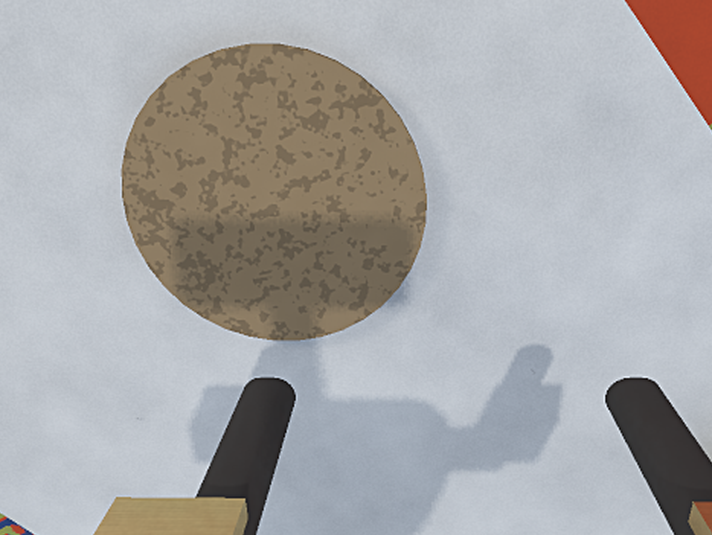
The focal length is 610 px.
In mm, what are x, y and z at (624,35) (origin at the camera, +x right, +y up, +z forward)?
(76, 65, 172)

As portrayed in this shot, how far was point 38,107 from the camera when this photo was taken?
19.0 cm

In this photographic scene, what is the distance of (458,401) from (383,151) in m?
0.097

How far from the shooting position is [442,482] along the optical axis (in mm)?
238

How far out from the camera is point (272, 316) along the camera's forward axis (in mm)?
208

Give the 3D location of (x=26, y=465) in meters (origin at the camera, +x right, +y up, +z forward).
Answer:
(-0.131, -0.079, 0.244)

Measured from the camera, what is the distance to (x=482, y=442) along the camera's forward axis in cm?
22.9

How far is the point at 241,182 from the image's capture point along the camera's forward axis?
191mm

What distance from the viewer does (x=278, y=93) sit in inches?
7.09

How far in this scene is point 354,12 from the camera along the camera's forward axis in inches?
6.87

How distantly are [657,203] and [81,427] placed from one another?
0.728ft

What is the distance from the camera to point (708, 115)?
0.180 m

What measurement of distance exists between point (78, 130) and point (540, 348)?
0.166 meters

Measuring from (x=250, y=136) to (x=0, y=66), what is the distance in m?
0.074
